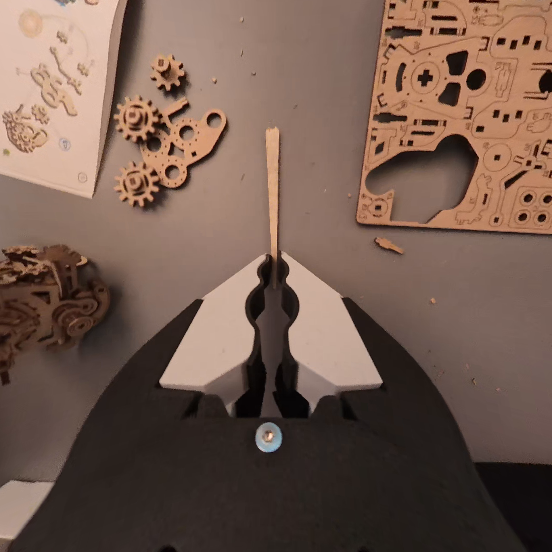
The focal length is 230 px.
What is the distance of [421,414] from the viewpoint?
58mm

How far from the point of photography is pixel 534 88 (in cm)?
13.4

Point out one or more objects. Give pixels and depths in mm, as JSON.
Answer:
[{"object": "grey matte tabletop", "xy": [313, 74], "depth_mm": 150}]

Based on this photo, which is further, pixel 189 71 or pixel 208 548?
pixel 189 71

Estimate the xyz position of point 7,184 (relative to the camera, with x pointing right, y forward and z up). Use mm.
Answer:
(-189, 163, 64)

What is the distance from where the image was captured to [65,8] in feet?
0.47

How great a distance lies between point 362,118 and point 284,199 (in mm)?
72

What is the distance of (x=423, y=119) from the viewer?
0.461 feet

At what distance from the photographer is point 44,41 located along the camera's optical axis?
0.15 m

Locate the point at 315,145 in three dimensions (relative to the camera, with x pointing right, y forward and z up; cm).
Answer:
(2.6, 15.2, 8.5)

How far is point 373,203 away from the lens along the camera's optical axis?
0.488ft

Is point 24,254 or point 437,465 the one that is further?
point 24,254

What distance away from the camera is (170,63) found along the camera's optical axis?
0.15m

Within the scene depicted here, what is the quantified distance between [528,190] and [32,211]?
32.7cm

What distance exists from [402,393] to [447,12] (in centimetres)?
20.4

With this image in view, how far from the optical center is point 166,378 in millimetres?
66

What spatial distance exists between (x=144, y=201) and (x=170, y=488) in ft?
0.53
